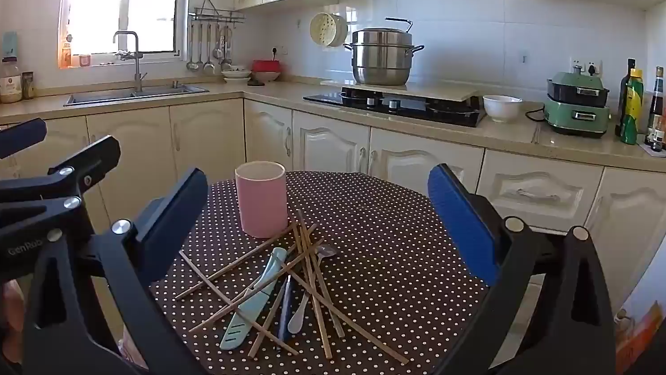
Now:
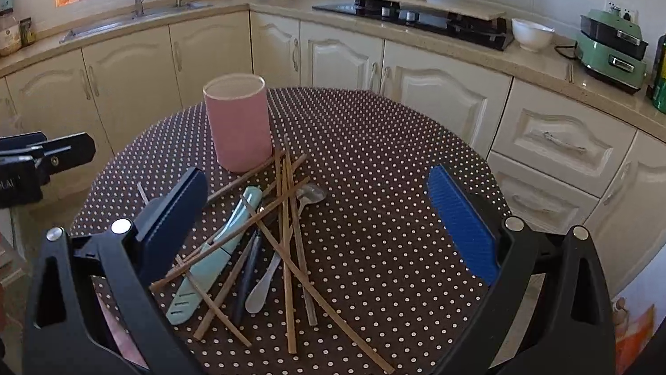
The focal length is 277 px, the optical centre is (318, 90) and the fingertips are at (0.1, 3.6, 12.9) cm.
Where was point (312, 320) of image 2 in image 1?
[341, 334]
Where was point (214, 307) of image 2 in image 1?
[264, 330]
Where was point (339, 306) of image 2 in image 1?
[359, 323]
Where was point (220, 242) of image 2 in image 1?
[259, 287]
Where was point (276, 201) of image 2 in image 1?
[300, 256]
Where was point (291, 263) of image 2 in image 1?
[319, 296]
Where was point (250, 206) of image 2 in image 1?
[280, 260]
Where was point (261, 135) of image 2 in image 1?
[281, 209]
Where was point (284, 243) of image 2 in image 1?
[311, 284]
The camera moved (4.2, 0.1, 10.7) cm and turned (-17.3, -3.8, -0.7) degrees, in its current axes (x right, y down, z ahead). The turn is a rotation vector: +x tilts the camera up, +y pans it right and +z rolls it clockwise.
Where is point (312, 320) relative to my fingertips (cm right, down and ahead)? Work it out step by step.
Match in image 1: (341, 334)
Lens distortion: too large to triangulate
Estimated depth ≈ 16.4 cm
Right of the camera ≈ -0.4 cm
Down from the camera ≈ 18.6 cm
Offset = (right, down, depth) - fingertips = (-0.4, 18.6, 16.4) - (0.1, 3.6, 12.9) = (-0.5, 15.0, 3.5) cm
Between the fingers? no
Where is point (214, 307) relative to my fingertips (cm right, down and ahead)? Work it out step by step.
Match in image 1: (264, 330)
Lens distortion: too large to triangulate
Estimated depth ≈ 16.1 cm
Right of the camera ≈ -8.5 cm
Down from the camera ≈ 17.8 cm
Offset = (right, down, depth) - fingertips = (-8.5, 17.8, 16.1) - (0.1, 3.6, 12.9) = (-8.6, 14.2, 3.2) cm
Between the fingers? no
